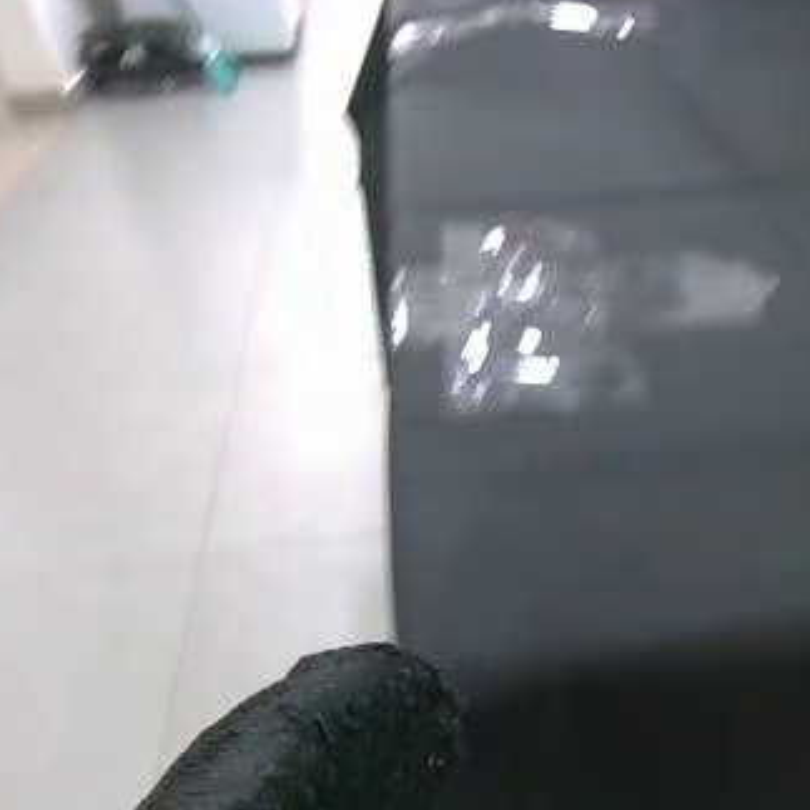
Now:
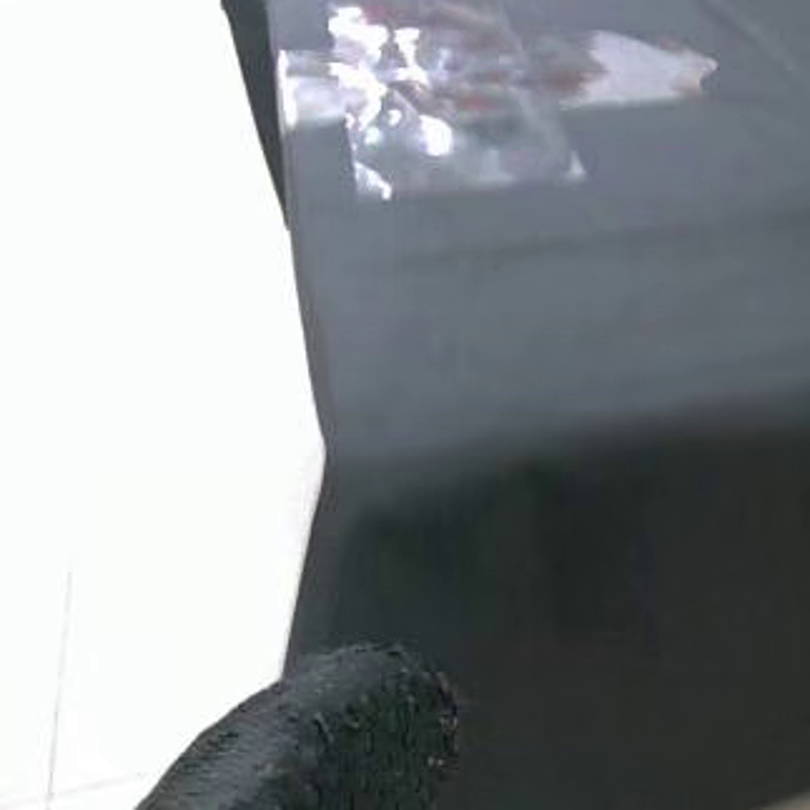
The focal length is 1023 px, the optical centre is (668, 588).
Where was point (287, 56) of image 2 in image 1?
[404, 270]
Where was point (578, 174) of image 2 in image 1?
[646, 396]
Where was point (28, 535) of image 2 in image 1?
[146, 651]
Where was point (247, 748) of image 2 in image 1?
on the gripper
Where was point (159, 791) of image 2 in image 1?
on the gripper
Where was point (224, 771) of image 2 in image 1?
on the gripper
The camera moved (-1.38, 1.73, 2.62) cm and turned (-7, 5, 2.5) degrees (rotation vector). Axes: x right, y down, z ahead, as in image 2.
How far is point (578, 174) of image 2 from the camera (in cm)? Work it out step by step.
Match in image 1: (646, 396)
Lens distortion: small
Without the rotation = (646, 396) rotated by (7, -5, -2.5) degrees = (543, 264)
Shift in y = 264 - 174 = 90 px
Pixels from centre = 264 - 588 = -324 px
Depth = (focal length × move down - pixels from centre × move ahead) / shift = (1023 × 1.73 - (-324) × 2.62) / 90 = (1769.79 - (-848.88)) / 90 = 2618.67 / 90 = 29.1 cm
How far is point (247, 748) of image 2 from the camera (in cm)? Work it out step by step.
Match in image 1: it moves with the camera, so can't triangulate
Depth ≈ 7.2 cm
